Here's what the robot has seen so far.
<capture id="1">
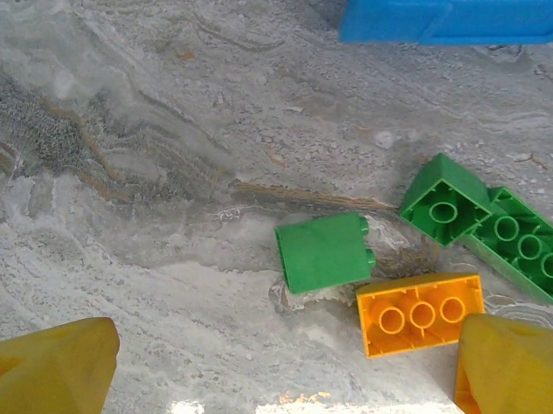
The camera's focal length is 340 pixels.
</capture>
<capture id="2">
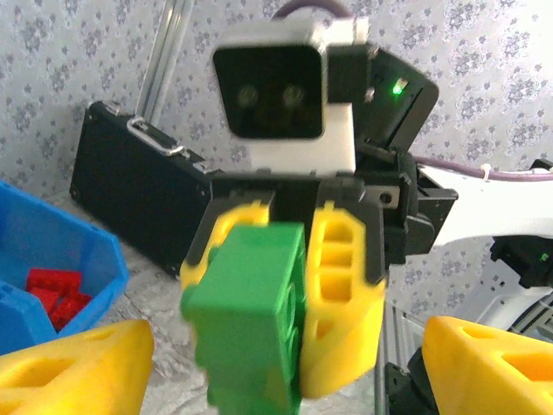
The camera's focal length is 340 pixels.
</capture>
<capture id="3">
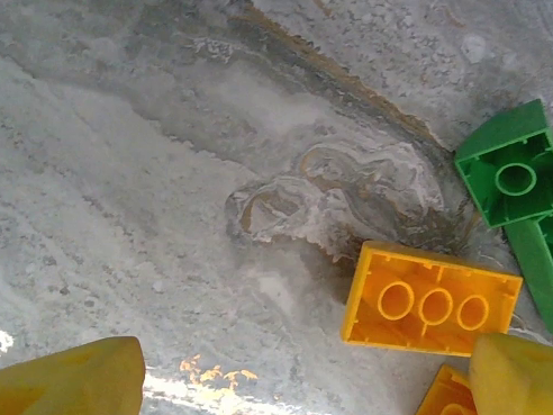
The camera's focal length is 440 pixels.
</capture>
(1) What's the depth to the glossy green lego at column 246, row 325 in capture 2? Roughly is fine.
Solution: That's 7 cm.
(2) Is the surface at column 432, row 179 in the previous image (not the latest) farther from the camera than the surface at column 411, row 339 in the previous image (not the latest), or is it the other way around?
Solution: The surface at column 411, row 339 in the previous image (not the latest), it's more distant.
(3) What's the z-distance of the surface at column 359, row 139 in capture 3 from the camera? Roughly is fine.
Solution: Roughly 15 cm from the viewpoint.
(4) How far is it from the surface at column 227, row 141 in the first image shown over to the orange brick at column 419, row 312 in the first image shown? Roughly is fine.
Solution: Close to 14 cm.
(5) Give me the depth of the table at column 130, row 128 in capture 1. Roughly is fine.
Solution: Looks like 18 cm.
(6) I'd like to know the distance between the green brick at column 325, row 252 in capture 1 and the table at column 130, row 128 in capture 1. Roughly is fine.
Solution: The distance is about 12 cm.
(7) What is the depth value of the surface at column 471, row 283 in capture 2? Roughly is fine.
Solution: I'd say 79 cm.
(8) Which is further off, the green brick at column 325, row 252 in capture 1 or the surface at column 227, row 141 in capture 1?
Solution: The surface at column 227, row 141 in capture 1, I'd say.
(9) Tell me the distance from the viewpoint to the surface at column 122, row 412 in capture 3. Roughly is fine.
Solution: The camera is 9 cm from the surface at column 122, row 412 in capture 3.
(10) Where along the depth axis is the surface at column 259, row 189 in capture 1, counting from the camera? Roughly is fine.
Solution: The camera is 19 cm from the surface at column 259, row 189 in capture 1.
